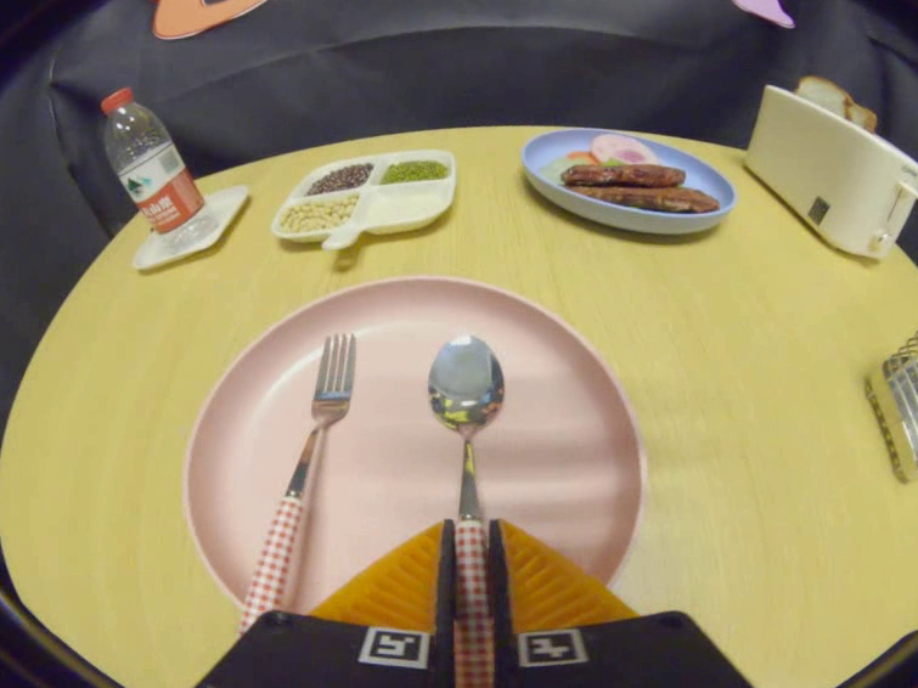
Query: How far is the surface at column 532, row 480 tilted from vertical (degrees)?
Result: 86
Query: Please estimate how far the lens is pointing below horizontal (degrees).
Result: 55
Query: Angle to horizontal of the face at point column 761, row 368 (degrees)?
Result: 0
